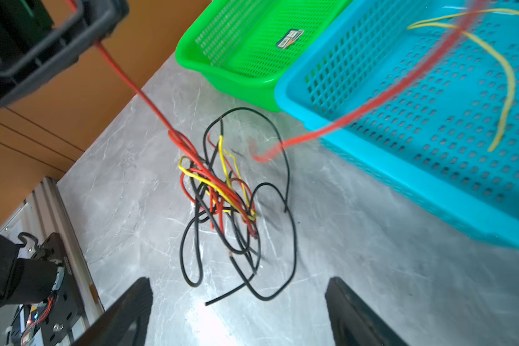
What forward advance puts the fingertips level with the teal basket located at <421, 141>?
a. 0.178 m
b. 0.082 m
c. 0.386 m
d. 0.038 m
a
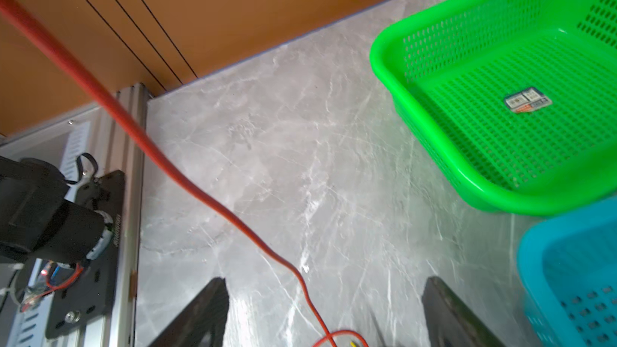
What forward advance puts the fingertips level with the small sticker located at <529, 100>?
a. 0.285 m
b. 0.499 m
a
